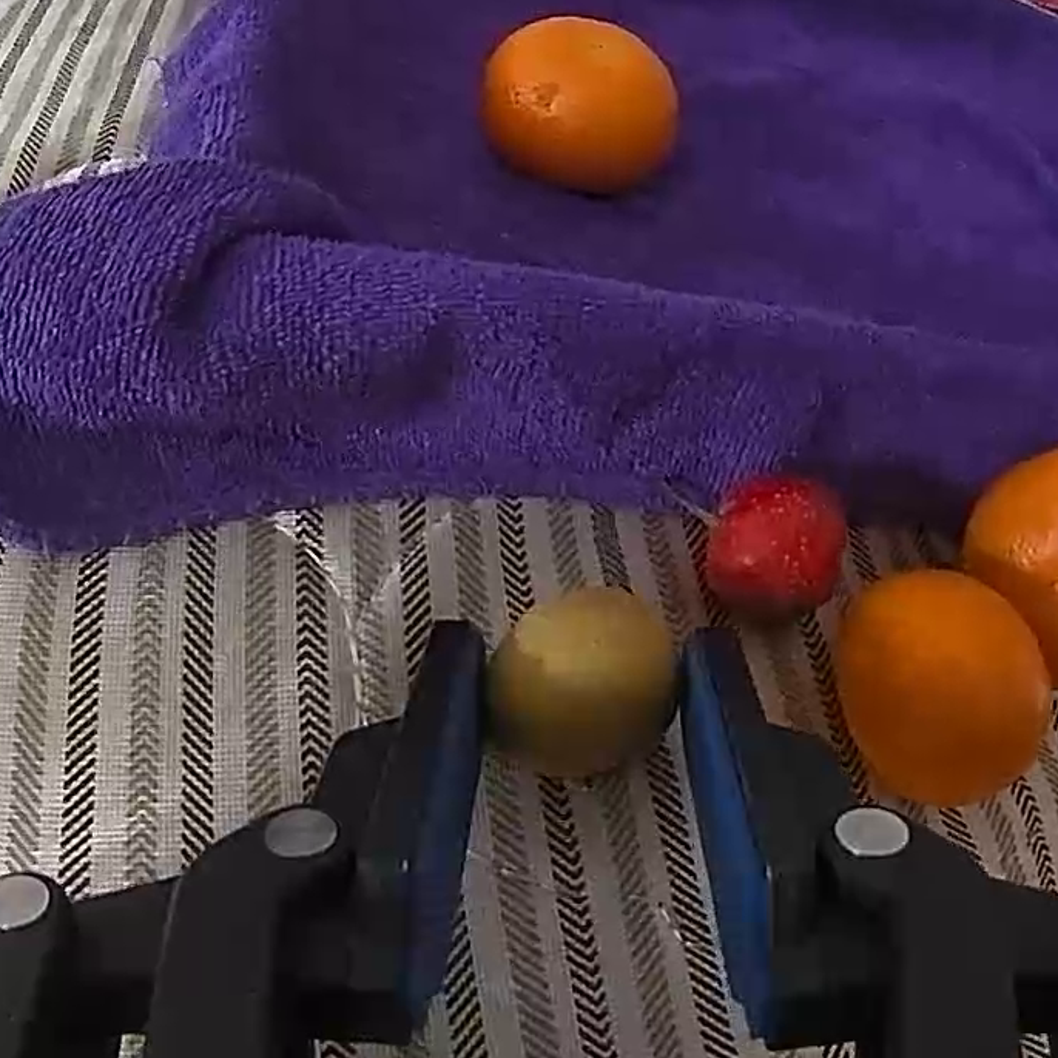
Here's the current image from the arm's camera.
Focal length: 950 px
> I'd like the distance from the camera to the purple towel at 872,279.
208 millimetres.
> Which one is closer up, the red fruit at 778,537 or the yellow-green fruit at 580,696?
The yellow-green fruit.
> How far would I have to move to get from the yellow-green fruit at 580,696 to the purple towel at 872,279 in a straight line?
134 millimetres.
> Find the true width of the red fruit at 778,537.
20 millimetres.
